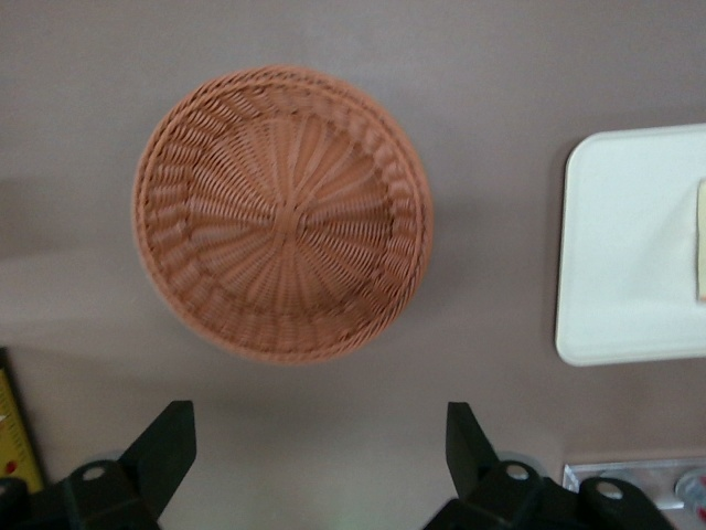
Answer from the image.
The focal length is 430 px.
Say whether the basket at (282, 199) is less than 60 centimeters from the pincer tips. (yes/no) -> yes
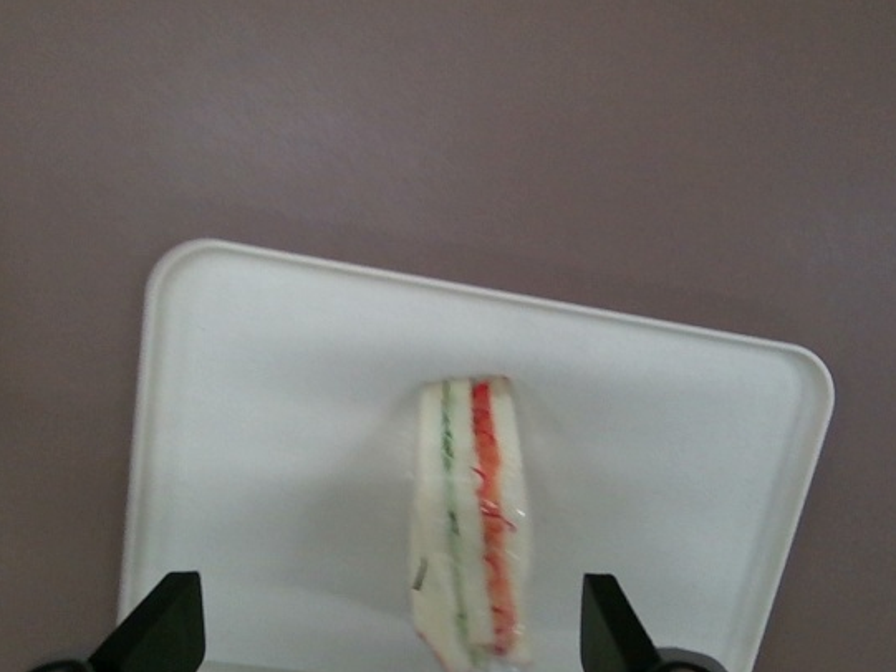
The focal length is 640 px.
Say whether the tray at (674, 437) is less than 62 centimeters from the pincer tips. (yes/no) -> yes
